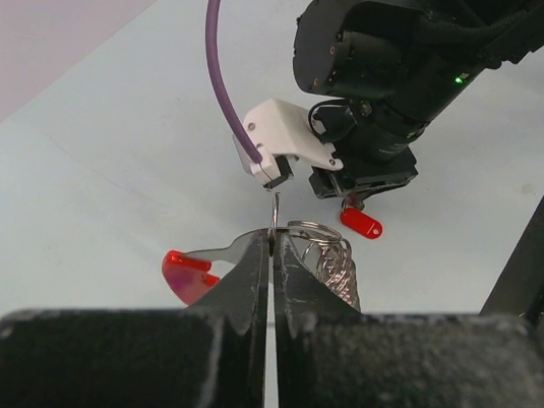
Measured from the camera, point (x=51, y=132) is 58.5 cm away.
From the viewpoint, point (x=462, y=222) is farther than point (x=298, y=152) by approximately 12.5 cm.
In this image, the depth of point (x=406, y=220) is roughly 42.0 cm.
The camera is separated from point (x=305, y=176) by 47.1 cm.
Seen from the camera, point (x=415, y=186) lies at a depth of 43.9 cm.
